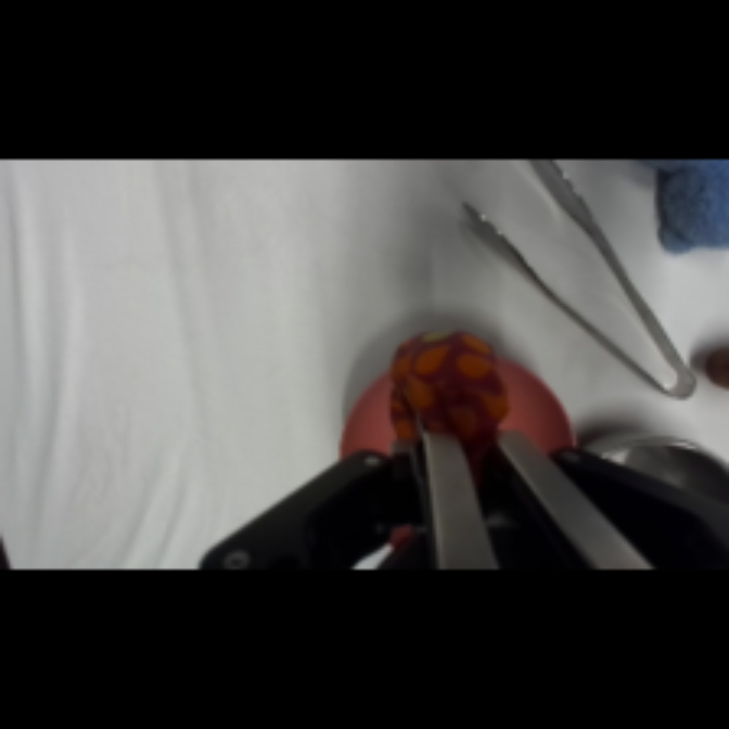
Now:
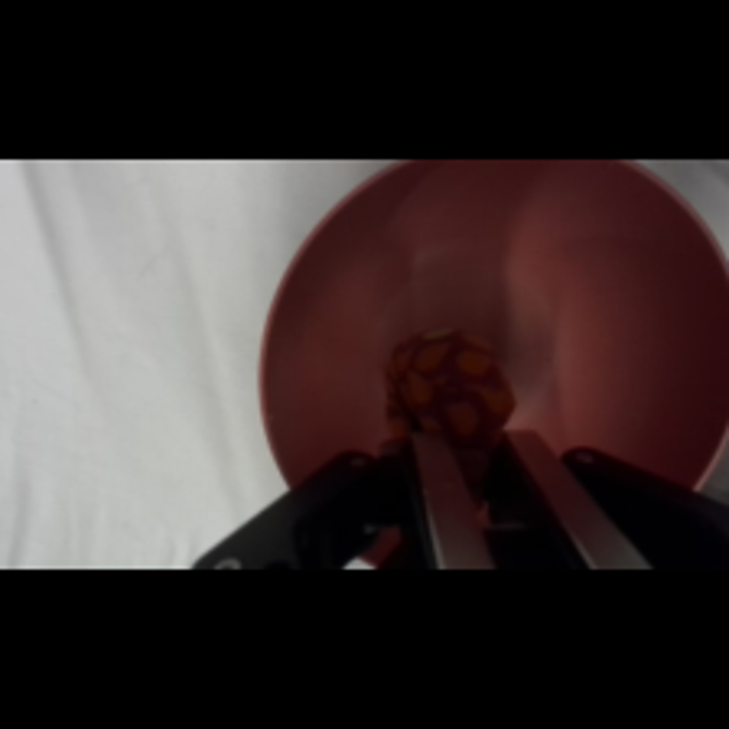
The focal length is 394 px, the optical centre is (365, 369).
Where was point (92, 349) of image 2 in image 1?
[235, 414]
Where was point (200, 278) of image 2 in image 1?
[299, 380]
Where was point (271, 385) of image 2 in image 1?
[343, 450]
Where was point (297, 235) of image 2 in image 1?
[355, 362]
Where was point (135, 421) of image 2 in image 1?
[253, 456]
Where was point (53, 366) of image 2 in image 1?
[211, 422]
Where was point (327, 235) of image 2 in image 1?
[375, 384]
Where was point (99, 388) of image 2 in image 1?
[235, 436]
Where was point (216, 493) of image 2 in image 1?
hidden
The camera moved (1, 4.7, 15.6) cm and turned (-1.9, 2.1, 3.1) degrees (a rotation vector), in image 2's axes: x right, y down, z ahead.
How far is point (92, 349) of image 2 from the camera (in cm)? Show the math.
Match in image 1: (235, 414)
Lens distortion: small
Corrected for the turn = (235, 414) rotated by (1.9, -2.1, -3.1) degrees = (222, 409)
Shift in x = 222 − 92 = 130 px
Pixels from centre = 222 − 365 = -143 px
Depth = (focal length × move right − pixels from centre × move ahead) ÷ shift = (394 × 1 − (-143) × 15.6) ÷ 130 = (394 − (-2230.8)) ÷ 130 = 2624.8 ÷ 130 = 20.2 cm
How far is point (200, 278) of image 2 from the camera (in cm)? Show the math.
Match in image 1: (299, 380)
Lens distortion: small
Corrected for the turn = (299, 380) rotated by (1.9, -2.1, -3.1) degrees = (284, 371)
Shift in y = 371 − 278 = 93 px
Pixels from centre = 371 − 369 = 2 px
Depth = (focal length × move down − pixels from centre × move ahead) ÷ shift = (394 × 4.7 − 2 × 15.6) ÷ 93 = (1851.8 − 31.2) ÷ 93 = 1820.6 ÷ 93 = 19.6 cm
